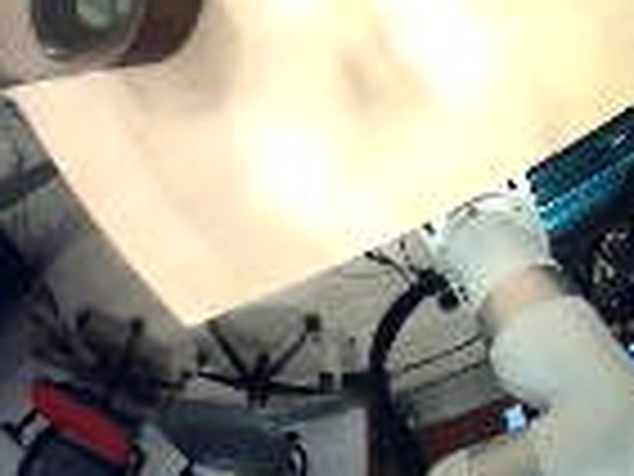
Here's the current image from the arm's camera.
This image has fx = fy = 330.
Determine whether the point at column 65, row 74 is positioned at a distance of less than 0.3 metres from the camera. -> Yes
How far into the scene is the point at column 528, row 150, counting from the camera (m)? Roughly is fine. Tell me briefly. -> 0.28 metres from the camera.
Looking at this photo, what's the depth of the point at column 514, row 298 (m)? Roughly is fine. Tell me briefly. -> Close to 0.25 metres.
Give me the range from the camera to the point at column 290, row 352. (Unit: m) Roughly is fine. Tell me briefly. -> 1.42 metres, roughly.
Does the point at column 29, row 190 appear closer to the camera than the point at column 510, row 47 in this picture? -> No
